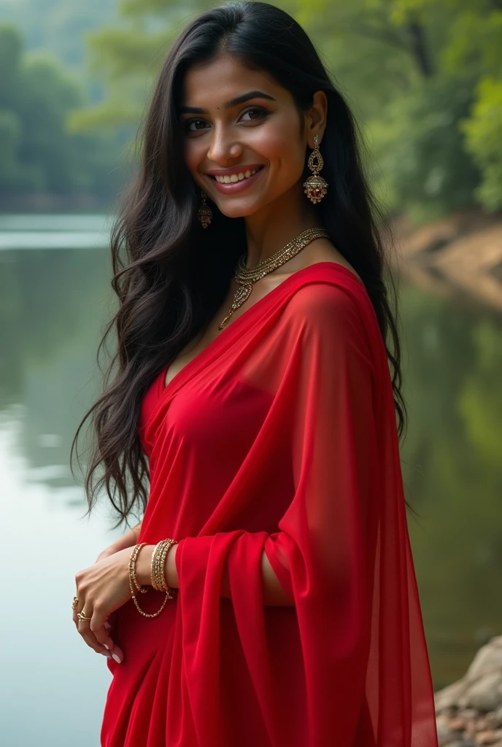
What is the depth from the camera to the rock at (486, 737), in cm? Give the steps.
Edge pixels: (474, 738), (501, 738)
Physical span across the line of sight ≈ 6.8 cm
Apparent span = 501 - 474 = 27 px
Focal length ≈ 980 px
Depth = focal length × physical span / apparent span = 980 × 6.8 / 27 = 246.8 cm
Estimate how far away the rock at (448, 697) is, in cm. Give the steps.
Edge pixels: (434, 706), (466, 689)
Physical span across the line of sight ≈ 10.3 cm
Apparent span = √((466 - 434)² + (706 - 689)²) = 36 px
Depth = focal length × physical span / apparent span = 980 × 10.3 / 36 = 280.4 cm
